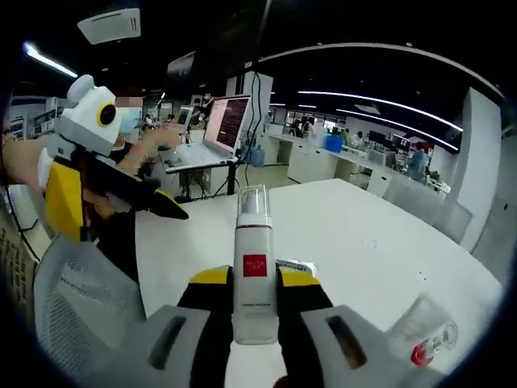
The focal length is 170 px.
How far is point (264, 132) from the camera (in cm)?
370.2
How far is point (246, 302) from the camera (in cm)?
8.7
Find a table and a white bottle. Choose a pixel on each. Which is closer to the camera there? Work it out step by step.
Table: pixel (363, 234), depth ≈ 47.6 cm
White bottle: pixel (254, 275), depth ≈ 9.7 cm
Depths: 9.7 < 47.6
Closer to the camera: white bottle
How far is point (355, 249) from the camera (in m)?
0.407
